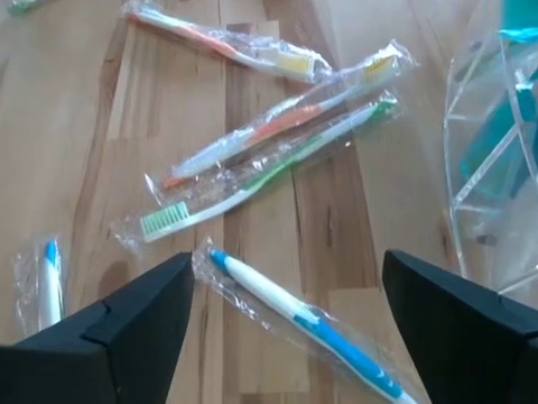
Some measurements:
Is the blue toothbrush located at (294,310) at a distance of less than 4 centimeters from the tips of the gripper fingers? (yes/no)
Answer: no
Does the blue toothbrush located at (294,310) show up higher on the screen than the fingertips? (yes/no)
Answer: no
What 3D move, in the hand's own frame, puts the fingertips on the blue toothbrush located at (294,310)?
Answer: 0.7 centimeters right, 6.3 centimeters down, 6.1 centimeters forward
